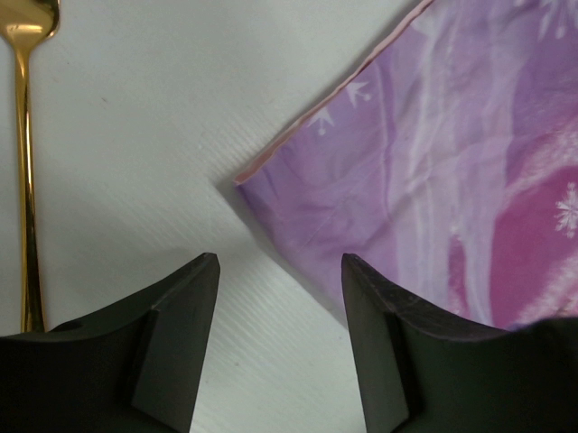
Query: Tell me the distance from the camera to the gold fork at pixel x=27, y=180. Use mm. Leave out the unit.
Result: 128
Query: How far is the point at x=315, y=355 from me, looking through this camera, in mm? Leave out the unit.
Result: 191
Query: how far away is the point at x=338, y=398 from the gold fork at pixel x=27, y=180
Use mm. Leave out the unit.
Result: 184
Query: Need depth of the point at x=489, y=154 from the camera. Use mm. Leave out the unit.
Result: 225
